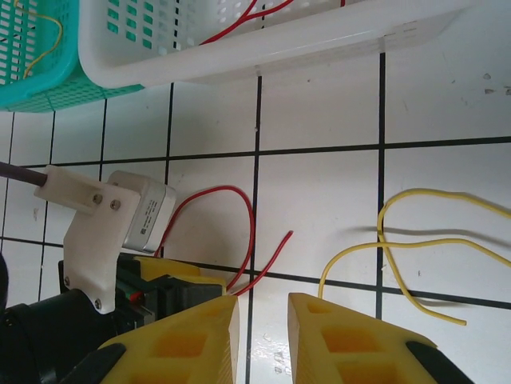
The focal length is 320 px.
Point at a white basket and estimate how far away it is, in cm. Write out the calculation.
Location: (140, 42)
Edges: (79, 44), (418, 44)
Span in pixels = 418 - 79 = 339 px
Actual span ≈ 23.5 cm
Distance = focal length * actual span / span in pixels = 320 * 23.5 / 339 = 22.2 cm
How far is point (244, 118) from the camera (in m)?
0.278
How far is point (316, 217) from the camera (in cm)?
24.2
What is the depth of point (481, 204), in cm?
19.4
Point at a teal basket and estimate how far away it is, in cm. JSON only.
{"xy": [57, 84], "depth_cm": 23.6}
